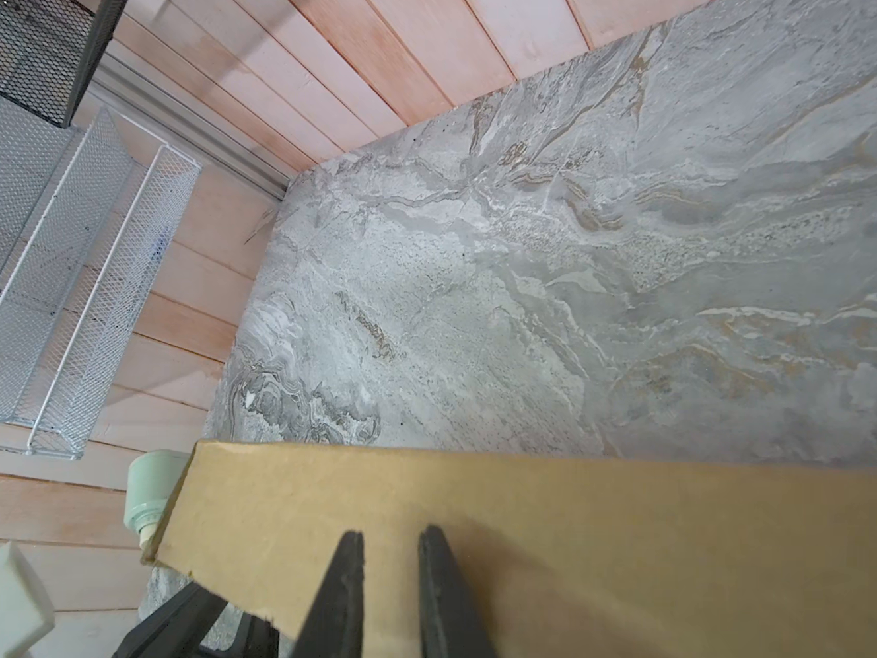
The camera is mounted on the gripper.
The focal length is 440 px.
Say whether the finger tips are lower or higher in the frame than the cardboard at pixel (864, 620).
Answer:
higher
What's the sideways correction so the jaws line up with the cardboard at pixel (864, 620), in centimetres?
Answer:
right: 5.5cm
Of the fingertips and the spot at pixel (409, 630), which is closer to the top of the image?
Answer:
the fingertips
